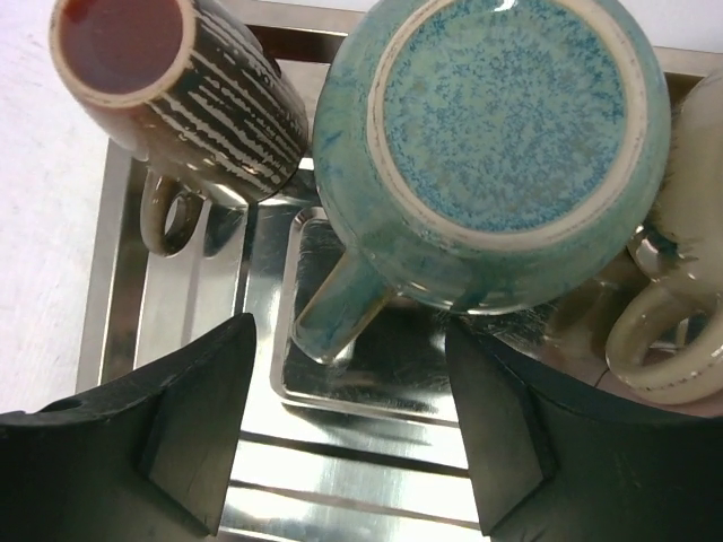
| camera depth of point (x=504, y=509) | 3.6 in |
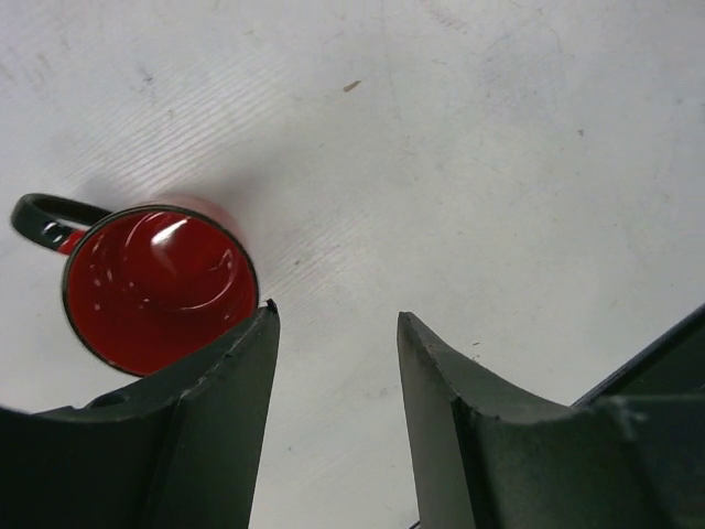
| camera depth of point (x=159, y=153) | 10.4 in |
